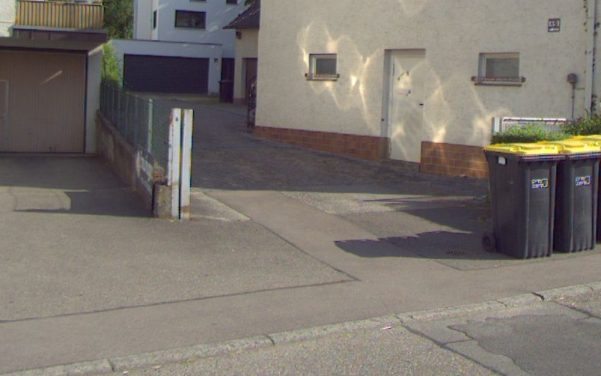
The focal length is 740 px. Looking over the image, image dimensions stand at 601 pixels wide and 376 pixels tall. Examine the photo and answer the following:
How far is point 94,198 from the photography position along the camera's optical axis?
9086 millimetres

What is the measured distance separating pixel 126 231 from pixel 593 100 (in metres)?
7.16

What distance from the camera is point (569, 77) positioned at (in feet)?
36.2

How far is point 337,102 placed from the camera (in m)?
14.8

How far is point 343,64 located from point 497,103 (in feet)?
11.9

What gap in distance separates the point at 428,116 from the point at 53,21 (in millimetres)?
12602

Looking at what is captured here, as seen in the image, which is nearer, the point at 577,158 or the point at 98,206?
the point at 577,158

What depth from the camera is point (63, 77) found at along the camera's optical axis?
22.7m

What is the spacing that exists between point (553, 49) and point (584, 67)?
65 centimetres

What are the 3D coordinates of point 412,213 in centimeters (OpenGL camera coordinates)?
(140, -30, -926)

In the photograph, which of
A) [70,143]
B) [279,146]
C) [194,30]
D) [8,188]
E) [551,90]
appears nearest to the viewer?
[8,188]

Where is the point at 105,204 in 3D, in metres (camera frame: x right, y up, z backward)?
(-2.27, -0.17, -8.70)

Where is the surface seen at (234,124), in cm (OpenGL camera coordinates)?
(-160, 148, -1795)

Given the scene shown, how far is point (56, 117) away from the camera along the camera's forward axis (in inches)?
898

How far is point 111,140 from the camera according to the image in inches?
543

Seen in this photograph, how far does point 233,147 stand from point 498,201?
26.9 ft

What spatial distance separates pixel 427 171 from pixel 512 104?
196 centimetres

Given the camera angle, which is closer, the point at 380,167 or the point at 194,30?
the point at 380,167

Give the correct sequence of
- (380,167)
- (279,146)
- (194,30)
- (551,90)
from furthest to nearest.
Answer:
(194,30) > (279,146) > (380,167) > (551,90)

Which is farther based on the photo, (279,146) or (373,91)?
(279,146)

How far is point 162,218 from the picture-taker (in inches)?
325

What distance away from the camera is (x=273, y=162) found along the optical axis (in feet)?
43.1

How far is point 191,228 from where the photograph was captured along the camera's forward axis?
25.7 ft
